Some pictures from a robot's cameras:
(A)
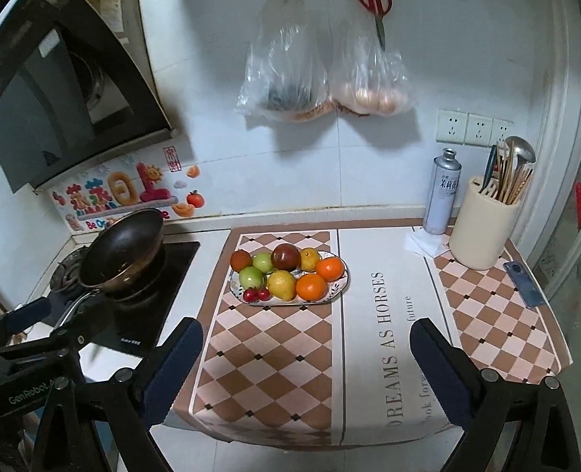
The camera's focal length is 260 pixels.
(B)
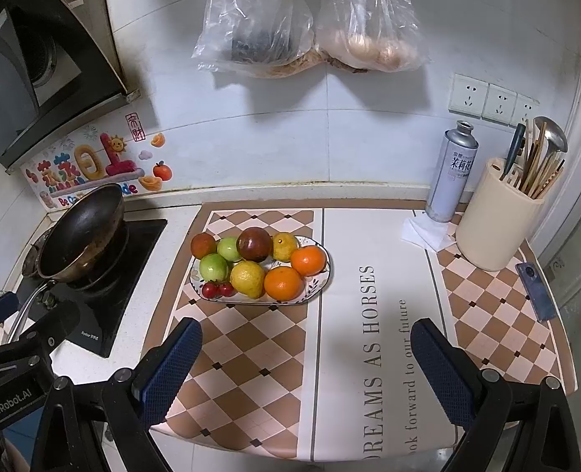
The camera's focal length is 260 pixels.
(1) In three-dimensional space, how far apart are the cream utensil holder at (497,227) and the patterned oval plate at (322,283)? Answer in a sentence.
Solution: They're about 35.4 centimeters apart.
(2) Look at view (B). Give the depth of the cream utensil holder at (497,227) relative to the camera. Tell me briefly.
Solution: 36.7 centimeters or so.
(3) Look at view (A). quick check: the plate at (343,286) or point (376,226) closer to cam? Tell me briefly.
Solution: Should be the plate at (343,286).
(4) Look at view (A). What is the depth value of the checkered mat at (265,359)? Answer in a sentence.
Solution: I'd say 46.0 centimeters.
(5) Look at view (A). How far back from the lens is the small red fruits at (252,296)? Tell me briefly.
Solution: Somewhere near 54.1 centimeters.
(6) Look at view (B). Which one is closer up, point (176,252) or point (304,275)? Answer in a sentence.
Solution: Point (304,275) is closer.
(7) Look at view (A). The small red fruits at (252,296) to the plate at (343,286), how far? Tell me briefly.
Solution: Around 19.7 centimeters.
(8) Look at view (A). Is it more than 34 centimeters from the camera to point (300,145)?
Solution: yes
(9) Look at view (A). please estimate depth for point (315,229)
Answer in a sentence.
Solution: It's 75.0 centimeters away.
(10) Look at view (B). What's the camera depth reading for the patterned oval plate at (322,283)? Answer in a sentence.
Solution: It's about 44.5 centimeters away.
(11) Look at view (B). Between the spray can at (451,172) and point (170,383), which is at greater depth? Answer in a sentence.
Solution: The farther one is the spray can at (451,172).
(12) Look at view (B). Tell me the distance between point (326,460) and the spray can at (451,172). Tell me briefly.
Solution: roughly 57.2 centimeters
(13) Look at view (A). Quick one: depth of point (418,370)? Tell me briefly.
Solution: Maybe 38.6 centimeters.
